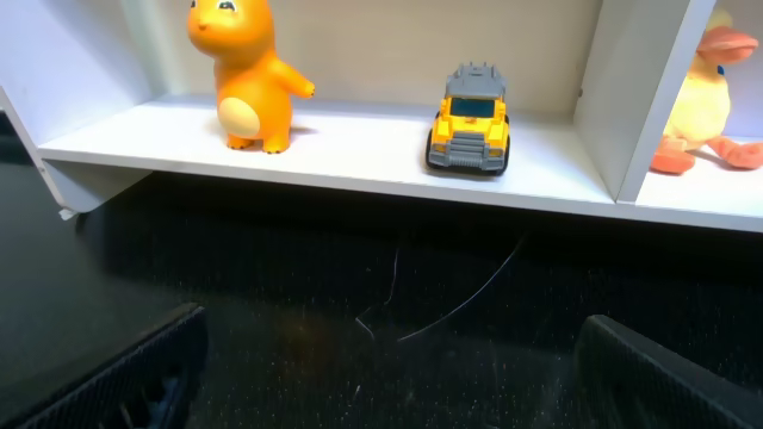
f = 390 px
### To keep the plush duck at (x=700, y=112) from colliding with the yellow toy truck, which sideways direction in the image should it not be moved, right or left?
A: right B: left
B

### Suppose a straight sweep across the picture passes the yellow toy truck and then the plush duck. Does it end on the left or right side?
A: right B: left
A

